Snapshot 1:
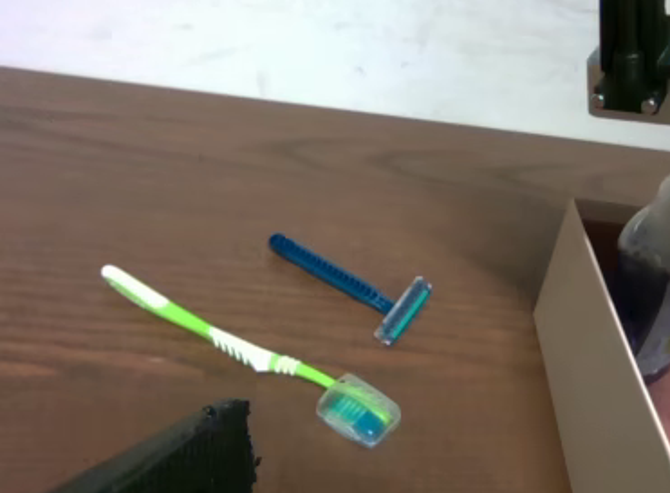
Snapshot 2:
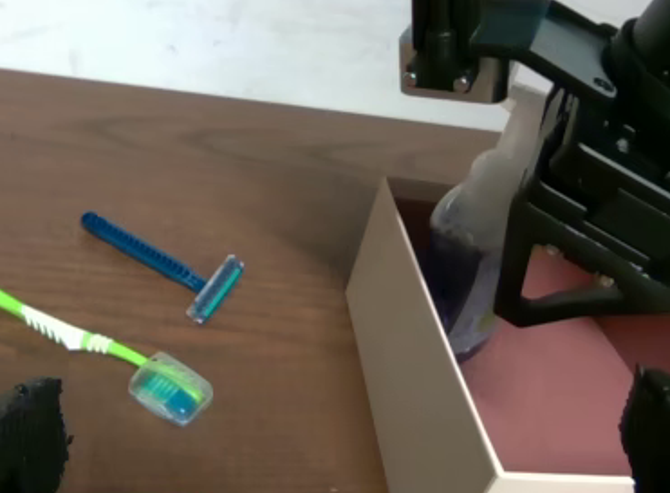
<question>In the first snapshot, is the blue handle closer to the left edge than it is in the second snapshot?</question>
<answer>No</answer>
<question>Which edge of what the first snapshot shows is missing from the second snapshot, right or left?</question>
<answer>Left</answer>
